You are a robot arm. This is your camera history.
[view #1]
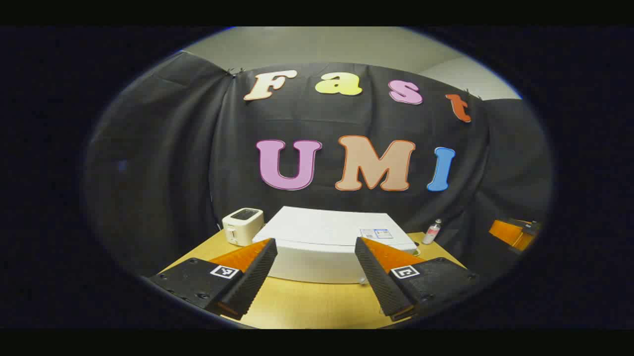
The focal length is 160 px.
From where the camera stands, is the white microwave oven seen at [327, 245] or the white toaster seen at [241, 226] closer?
the white microwave oven

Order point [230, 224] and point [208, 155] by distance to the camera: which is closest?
point [230, 224]

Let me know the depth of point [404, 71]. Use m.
0.586 metres

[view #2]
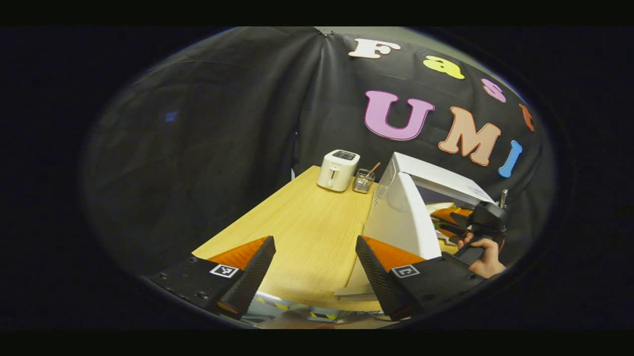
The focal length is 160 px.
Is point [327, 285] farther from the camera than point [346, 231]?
no

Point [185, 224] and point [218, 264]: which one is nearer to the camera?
point [218, 264]

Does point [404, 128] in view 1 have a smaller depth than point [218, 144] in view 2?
no

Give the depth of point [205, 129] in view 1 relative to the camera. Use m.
0.654 metres

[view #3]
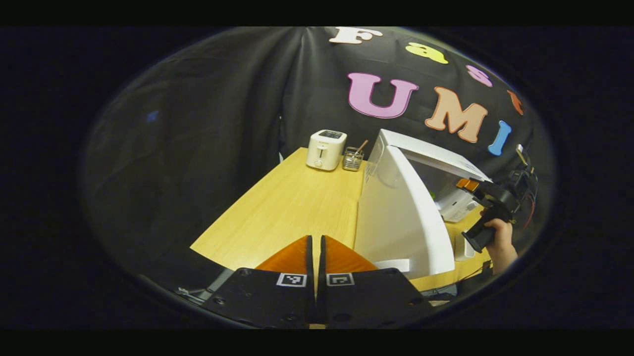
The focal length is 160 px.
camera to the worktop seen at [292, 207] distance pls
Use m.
0.455 metres

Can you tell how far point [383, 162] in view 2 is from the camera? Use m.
0.728 metres

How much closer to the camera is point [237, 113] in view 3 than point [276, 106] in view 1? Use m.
0.176 metres

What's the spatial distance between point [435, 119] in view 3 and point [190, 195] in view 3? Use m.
1.090 metres

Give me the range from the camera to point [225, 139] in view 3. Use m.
0.511 metres

